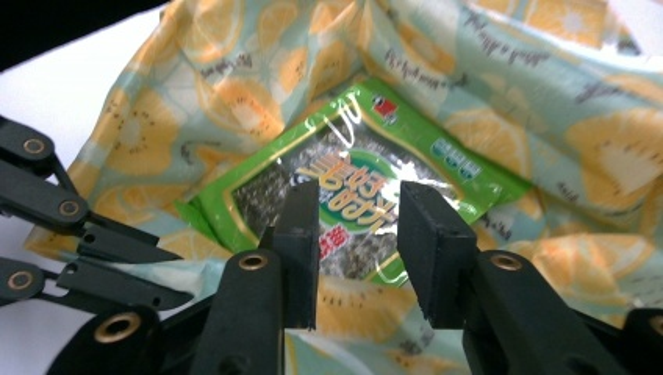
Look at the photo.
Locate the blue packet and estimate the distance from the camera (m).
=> Not in this picture.
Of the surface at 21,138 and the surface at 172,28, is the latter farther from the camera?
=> Yes.
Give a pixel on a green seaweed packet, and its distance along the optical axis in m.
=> 352,183, 0.18 metres
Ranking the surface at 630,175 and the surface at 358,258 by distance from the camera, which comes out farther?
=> The surface at 358,258.
